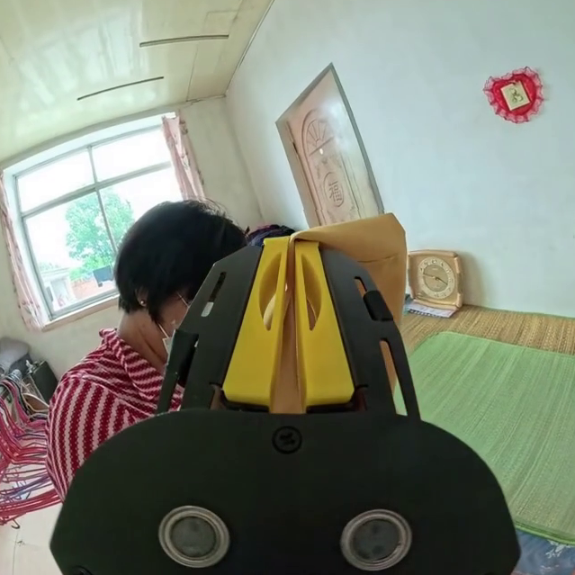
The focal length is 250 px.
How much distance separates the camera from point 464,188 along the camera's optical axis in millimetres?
1144

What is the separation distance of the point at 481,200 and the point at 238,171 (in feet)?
10.487

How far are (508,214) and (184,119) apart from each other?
153.12 inches

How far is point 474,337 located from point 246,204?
3.226 meters

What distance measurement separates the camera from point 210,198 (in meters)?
3.293

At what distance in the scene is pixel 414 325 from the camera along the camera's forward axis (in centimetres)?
156.9

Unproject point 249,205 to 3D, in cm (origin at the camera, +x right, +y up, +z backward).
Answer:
(-56.1, 118.9, -355.1)

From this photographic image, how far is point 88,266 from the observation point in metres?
2.883

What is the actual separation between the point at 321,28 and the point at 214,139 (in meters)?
2.341

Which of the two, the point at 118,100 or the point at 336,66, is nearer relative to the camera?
the point at 336,66

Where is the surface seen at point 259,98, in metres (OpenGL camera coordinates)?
(-0.347, 2.253, -2.490)

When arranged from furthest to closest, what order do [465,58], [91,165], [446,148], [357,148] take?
[91,165], [357,148], [446,148], [465,58]

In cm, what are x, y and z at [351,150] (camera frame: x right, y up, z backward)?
(51.8, 107.7, -178.7)

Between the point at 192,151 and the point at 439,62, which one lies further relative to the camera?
the point at 192,151

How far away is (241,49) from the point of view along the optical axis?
7.071ft

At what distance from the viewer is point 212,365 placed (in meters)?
0.069

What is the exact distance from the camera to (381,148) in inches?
59.44

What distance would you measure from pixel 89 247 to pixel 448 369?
159.95 inches

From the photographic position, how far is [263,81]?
2272 mm

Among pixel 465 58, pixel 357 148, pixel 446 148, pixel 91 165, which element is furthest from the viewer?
pixel 91 165

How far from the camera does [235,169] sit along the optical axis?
3.393m

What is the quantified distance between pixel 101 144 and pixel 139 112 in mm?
750

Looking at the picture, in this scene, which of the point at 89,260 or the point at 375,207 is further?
the point at 89,260
